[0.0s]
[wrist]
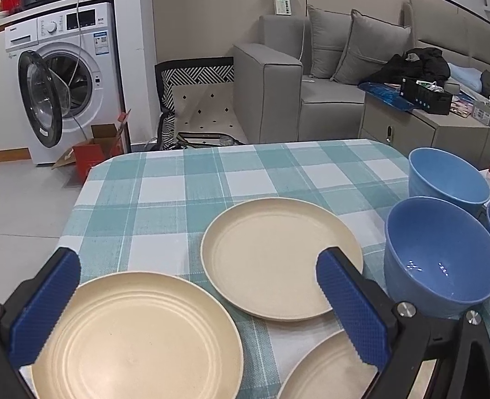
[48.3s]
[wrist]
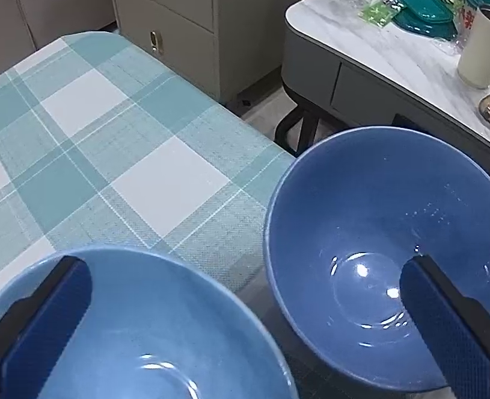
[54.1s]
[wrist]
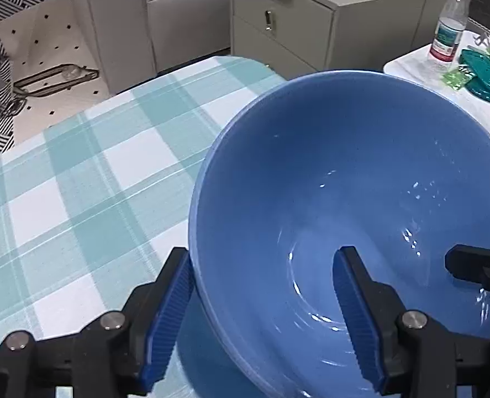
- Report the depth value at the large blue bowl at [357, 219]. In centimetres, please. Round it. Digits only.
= 19
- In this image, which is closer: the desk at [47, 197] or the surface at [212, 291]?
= surface at [212, 291]
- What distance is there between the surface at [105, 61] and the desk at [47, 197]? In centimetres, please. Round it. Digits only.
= 82
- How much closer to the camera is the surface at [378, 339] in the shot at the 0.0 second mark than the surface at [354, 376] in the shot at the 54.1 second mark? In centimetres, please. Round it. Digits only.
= 6
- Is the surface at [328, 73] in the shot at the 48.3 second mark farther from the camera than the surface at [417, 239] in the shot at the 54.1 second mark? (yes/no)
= yes
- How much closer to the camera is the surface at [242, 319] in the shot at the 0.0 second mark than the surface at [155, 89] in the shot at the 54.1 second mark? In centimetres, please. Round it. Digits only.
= 20
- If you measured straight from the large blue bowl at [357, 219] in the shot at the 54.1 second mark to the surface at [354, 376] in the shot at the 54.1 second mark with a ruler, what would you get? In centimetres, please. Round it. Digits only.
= 9
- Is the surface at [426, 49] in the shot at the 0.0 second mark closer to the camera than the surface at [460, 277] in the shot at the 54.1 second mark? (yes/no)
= no
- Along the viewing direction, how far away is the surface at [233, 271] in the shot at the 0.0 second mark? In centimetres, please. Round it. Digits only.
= 33
